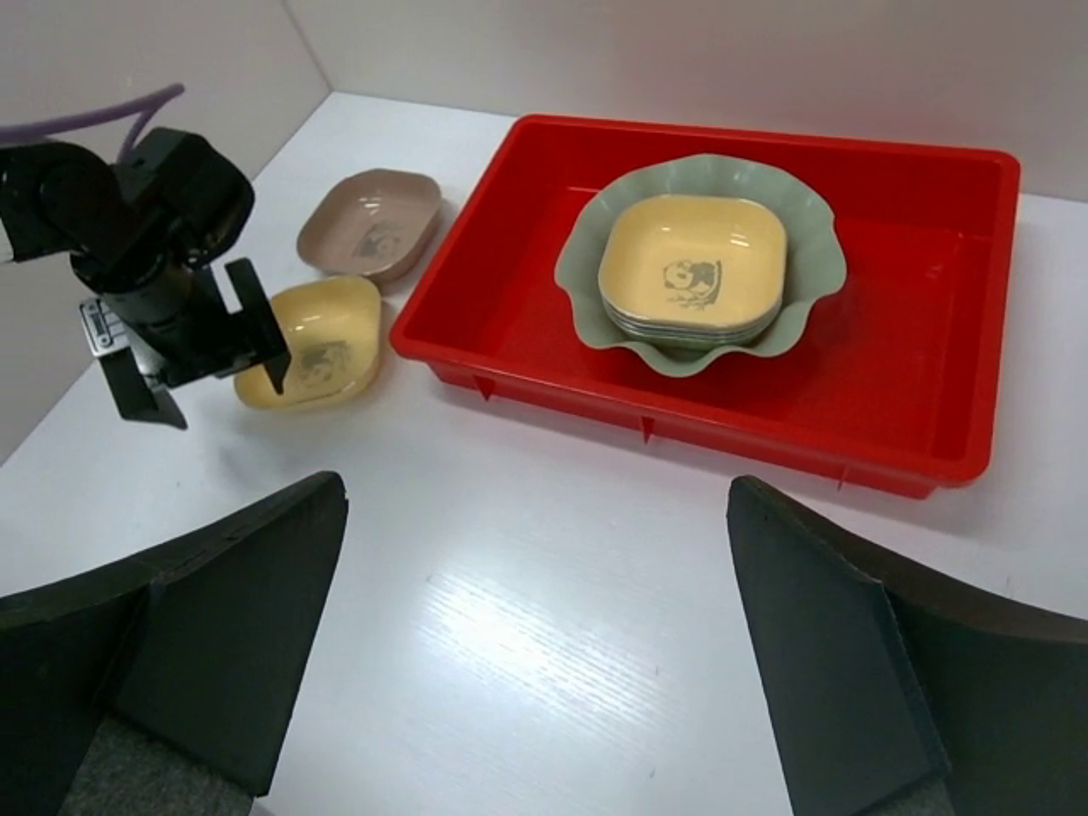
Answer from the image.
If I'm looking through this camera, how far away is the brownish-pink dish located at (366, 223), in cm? Roughly 73.4 centimeters.
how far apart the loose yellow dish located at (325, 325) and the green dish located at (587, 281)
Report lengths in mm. Somewhere around 281 millimeters.
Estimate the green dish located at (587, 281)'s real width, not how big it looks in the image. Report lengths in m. Just about 0.214 meters.
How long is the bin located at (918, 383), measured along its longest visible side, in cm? I'd guess 43.2 centimeters.
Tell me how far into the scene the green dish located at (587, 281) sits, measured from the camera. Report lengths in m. The depth is 0.555 meters.
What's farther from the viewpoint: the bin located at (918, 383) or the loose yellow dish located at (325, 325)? The loose yellow dish is further away.
